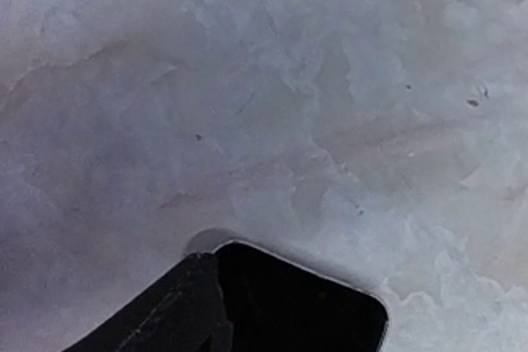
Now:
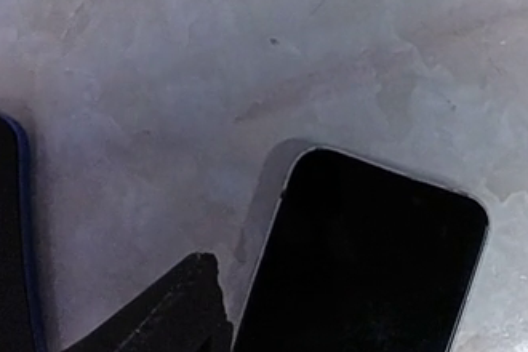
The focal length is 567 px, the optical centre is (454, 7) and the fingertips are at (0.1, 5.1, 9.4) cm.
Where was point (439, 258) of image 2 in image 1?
[341, 349]
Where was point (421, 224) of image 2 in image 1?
[326, 317]
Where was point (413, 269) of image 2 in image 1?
out of view
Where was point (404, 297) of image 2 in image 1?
out of view
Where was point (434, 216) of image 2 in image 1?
[338, 309]
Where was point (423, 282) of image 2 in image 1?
out of view
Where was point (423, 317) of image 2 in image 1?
out of view
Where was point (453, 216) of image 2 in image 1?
[356, 311]
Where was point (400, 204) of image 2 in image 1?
[307, 297]
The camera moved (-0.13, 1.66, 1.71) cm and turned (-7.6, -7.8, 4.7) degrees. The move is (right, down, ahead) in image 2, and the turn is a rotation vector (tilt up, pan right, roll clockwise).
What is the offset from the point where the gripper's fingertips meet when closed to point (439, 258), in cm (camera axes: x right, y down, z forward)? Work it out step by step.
In image 1: (341, 349)
Lens distortion: too large to triangulate
Depth by eye ≈ 17.9 cm
Right of the camera ≈ -0.5 cm
Down from the camera ≈ 8.5 cm
From the fingertips = (right, down, depth) − fingertips = (-0.5, 8.5, 17.9) − (0.1, 5.1, 9.4) = (-0.6, 3.4, 8.5) cm
Between the fingers? no
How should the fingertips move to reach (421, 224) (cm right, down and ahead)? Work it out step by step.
In image 1: (326, 317)
Lens distortion: too large to triangulate
Depth by eye ≈ 18.1 cm
Right of the camera ≈ -1.1 cm
Down from the camera ≈ 7.3 cm
From the fingertips = (right, down, depth) − fingertips = (-1.1, 7.3, 18.1) − (0.1, 5.1, 9.4) = (-1.2, 2.2, 8.7) cm
Between the fingers? no
